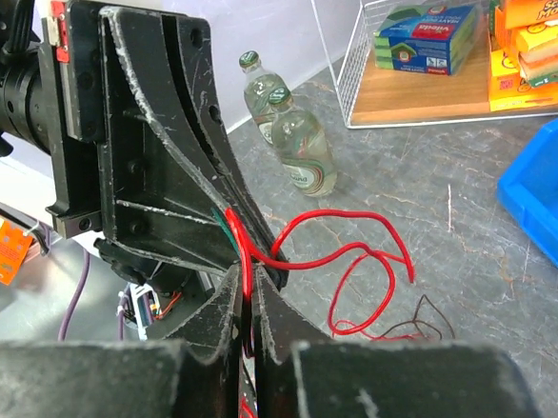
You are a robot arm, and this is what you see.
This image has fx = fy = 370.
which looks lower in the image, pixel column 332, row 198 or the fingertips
the fingertips
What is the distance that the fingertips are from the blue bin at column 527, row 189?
~374 mm
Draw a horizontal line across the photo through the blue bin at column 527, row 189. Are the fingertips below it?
yes
